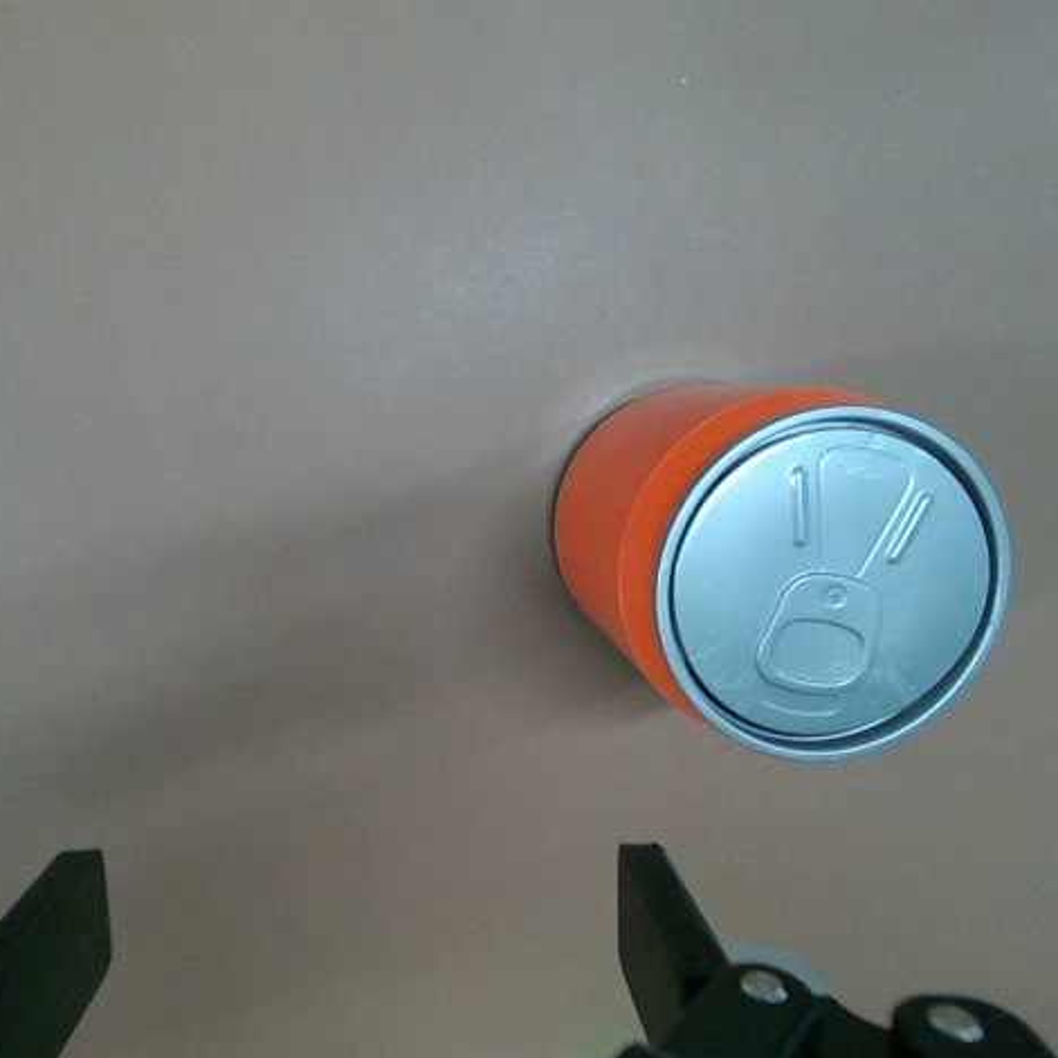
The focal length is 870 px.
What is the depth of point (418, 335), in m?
0.566
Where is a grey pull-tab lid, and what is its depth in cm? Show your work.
Position in the image: (832, 573)
Opposite edges: (672, 661), (995, 500)
Size in the image = sqrt((995 - 672)^2 + (661 - 500)^2) = 361 px
Physical size ≈ 16.3 cm
Distance = focal length * physical size / size in the image = 870 * 16.3 / 361 = 39.3 cm
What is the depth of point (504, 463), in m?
0.583
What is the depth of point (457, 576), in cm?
59.6
